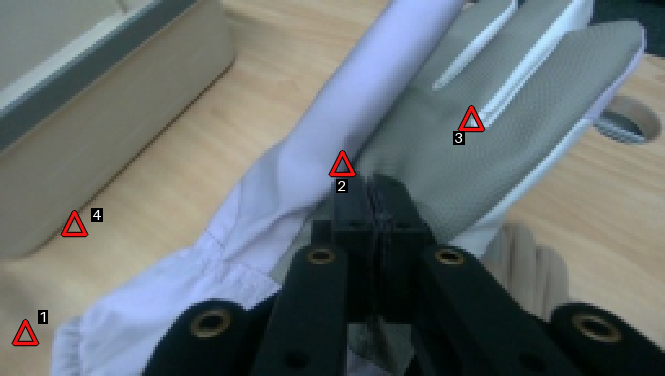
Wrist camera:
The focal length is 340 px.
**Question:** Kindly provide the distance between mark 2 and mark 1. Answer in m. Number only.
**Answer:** 0.227

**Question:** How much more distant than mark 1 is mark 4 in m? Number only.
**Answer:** 0.036

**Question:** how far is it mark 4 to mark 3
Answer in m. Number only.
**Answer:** 0.267

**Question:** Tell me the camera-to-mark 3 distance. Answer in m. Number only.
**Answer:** 0.124

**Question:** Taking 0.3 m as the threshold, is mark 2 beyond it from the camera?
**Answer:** nope

